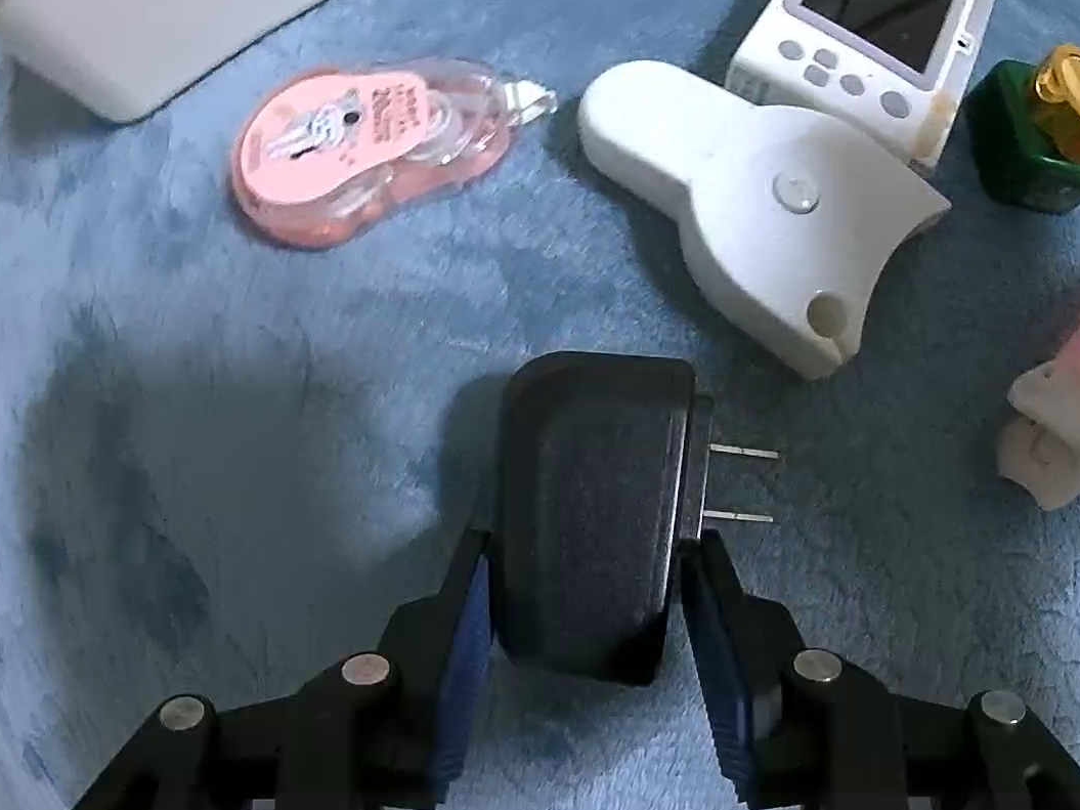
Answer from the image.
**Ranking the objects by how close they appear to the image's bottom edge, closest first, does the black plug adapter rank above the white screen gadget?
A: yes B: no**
A: yes

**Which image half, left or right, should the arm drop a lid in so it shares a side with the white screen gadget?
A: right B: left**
A: right

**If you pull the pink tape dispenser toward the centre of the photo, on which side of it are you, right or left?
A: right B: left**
A: right

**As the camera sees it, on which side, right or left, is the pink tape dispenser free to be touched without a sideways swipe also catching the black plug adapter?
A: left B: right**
A: left

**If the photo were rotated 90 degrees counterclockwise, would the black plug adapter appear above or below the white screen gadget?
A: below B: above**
A: below

